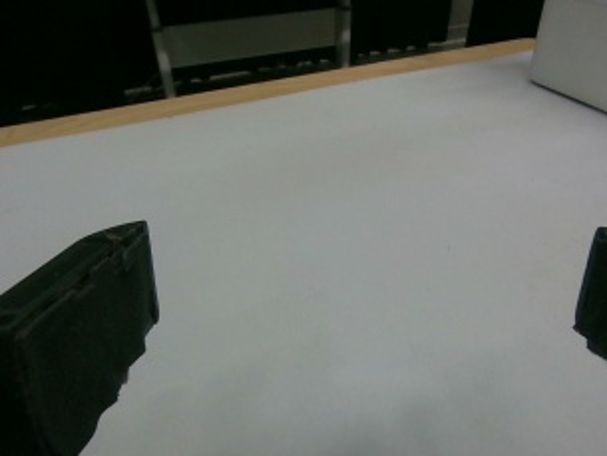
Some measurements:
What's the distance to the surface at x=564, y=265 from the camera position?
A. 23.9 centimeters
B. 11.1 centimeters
A. 23.9 centimeters
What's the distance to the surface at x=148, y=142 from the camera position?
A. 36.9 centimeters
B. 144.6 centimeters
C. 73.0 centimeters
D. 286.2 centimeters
A. 36.9 centimeters
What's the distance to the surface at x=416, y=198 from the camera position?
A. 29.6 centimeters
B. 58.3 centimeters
A. 29.6 centimeters
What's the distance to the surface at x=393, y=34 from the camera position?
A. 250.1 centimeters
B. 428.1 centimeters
A. 250.1 centimeters
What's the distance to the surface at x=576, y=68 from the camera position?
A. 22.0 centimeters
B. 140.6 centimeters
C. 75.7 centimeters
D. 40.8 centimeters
D. 40.8 centimeters
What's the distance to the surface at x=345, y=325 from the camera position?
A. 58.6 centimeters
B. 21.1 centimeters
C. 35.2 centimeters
B. 21.1 centimeters
